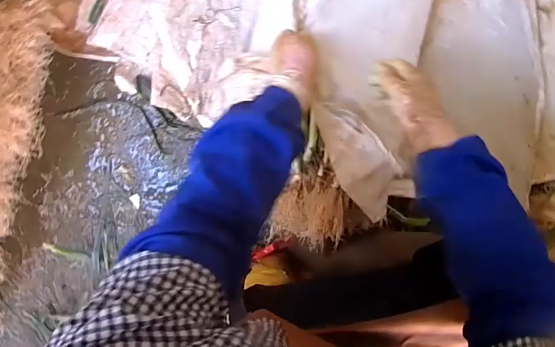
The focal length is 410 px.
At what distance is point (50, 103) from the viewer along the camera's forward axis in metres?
0.883

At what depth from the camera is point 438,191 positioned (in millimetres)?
416

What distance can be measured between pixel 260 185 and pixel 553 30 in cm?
64.5

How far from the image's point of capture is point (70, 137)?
889 millimetres

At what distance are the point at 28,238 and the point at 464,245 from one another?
102.3 centimetres

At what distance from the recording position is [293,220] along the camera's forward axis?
0.653 meters

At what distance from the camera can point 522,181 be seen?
0.645 metres

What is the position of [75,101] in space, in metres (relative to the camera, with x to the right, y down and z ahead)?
(-0.478, -0.158, 0.868)

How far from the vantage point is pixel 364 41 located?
60.1 cm

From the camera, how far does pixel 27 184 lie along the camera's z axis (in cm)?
92.2

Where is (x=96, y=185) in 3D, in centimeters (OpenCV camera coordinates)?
(-41.9, 3.7, 88.6)

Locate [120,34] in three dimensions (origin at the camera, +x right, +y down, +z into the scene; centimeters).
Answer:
(-34.7, -30.0, 81.1)

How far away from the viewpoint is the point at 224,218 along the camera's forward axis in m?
0.383

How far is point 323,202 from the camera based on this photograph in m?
0.616
